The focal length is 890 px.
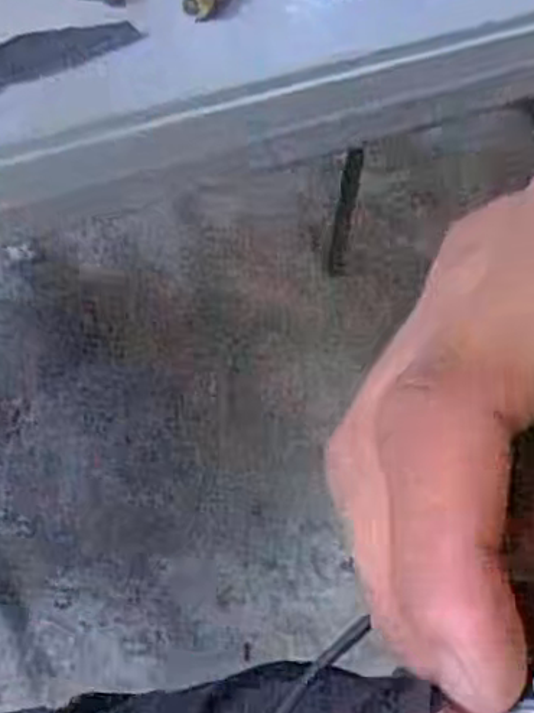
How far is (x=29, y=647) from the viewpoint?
0.948 m

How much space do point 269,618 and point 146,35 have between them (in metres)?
0.732

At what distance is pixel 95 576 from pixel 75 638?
77 millimetres

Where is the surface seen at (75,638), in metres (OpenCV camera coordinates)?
(-0.217, 0.321, 0.963)

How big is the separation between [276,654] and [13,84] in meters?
0.779

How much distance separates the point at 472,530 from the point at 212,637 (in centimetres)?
93.3

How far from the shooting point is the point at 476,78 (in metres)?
0.474

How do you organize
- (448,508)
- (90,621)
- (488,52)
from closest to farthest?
(448,508) → (488,52) → (90,621)

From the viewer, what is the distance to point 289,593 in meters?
1.005

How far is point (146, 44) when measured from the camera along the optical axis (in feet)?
1.414

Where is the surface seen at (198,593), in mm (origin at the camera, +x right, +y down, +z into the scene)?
(-78, 274, 993)

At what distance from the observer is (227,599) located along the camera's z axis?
99.8 centimetres

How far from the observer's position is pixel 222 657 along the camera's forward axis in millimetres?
1000

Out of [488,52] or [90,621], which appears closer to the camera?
[488,52]

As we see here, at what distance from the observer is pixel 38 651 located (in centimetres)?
95.1

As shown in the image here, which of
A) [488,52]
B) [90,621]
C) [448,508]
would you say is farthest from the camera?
[90,621]

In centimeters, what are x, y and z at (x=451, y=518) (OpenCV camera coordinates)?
(2.5, 2.2, 12.2)

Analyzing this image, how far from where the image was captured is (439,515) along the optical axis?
0.122 metres

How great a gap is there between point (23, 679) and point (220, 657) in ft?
0.747

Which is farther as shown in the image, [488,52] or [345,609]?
[345,609]

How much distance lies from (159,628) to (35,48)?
0.731 meters

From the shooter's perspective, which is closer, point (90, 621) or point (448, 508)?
point (448, 508)

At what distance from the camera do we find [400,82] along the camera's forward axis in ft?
1.482
